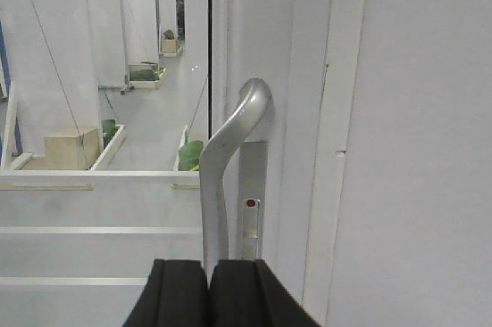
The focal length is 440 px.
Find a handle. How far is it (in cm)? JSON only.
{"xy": [213, 176], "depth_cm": 37.4}
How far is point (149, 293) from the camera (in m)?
0.099
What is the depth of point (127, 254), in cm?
50.0
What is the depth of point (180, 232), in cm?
48.5
